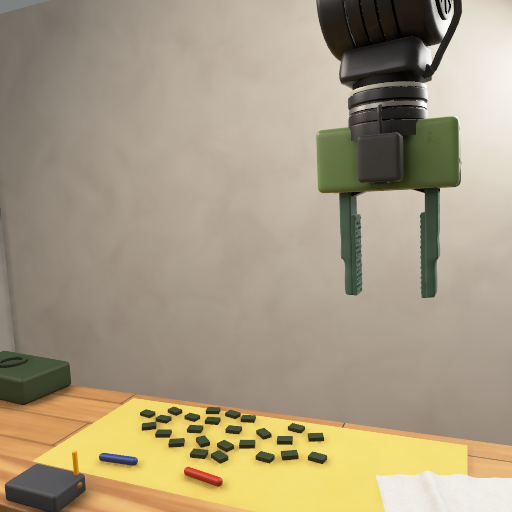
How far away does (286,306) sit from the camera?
8.319 ft

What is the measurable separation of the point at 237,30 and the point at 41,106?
136.1cm

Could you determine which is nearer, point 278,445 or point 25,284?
point 278,445

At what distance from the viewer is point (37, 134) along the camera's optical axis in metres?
3.052

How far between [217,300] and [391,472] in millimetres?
1826

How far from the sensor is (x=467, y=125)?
210.6 cm

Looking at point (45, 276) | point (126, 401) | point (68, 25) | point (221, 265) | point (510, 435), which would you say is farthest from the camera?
point (45, 276)

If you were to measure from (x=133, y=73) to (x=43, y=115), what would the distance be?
70.5 centimetres

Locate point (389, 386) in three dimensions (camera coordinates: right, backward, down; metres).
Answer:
(0.647, -2.375, 0.632)

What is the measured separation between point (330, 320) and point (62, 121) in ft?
6.502

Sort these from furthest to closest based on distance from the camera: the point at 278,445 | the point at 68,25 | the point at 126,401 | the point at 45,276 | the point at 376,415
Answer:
the point at 45,276, the point at 68,25, the point at 376,415, the point at 126,401, the point at 278,445

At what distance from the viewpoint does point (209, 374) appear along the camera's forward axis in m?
2.770

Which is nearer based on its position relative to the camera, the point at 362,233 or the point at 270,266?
the point at 362,233

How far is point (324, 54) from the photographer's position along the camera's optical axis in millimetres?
2306

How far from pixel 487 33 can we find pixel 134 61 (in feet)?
5.828

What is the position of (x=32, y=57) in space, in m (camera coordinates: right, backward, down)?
(-1.365, -2.994, -1.212)

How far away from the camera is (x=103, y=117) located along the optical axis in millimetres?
2842

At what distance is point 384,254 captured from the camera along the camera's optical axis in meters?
2.309

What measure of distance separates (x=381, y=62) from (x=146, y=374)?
2.810 meters

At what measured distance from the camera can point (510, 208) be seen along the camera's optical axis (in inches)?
81.88

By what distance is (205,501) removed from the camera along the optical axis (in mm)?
842

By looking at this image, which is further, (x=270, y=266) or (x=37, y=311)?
(x=37, y=311)

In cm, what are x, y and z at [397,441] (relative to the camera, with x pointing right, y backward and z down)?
(30.3, -105.1, 39.8)
